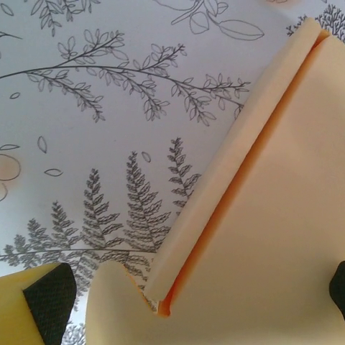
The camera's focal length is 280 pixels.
> To aim at the paper box located at [329, 179], must I shift up or down in what my camera sees?
up
> Which side would I find the paper box located at [329, 179] on relative to my fingers, left or right?
right
> Along the approach axis only, how far from the fingertips to the paper box located at [329, 179]?
0.030 m
